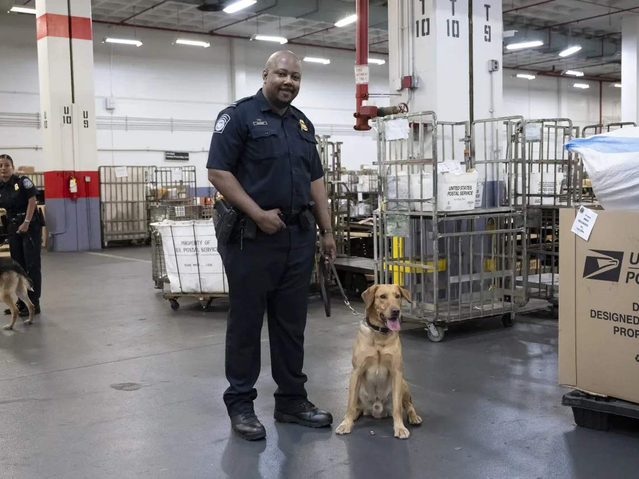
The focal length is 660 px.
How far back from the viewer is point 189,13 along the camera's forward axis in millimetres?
17089

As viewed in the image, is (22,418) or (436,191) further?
(436,191)

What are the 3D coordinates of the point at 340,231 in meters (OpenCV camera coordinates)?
(0.27, -0.10, 8.20)

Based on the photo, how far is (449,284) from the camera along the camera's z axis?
17.9ft

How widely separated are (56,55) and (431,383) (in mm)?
11554

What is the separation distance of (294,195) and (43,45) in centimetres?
1167

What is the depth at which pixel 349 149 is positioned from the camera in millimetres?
22816

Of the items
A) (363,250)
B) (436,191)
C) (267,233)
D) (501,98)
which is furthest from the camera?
(363,250)

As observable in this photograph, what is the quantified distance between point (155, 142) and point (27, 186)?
12578 mm

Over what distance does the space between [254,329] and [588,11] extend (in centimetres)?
1719

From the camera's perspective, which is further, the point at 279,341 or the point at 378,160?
the point at 378,160

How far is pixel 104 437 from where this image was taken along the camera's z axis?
10.9ft

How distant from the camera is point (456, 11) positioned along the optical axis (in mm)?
6220

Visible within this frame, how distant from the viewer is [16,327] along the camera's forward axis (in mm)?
6260

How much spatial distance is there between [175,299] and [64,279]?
3303mm

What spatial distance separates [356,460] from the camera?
9.76 ft

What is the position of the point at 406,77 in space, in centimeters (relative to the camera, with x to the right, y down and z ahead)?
(83, -155, 630)

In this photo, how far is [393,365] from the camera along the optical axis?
3.27 metres

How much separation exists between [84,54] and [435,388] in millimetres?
11745

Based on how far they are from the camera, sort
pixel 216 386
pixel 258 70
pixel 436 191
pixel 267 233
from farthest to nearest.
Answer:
pixel 258 70 → pixel 436 191 → pixel 216 386 → pixel 267 233

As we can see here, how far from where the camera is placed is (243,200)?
3.10 metres

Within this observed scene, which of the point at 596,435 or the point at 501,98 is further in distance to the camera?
the point at 501,98

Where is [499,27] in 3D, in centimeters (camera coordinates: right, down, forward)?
(179, -211, 659)
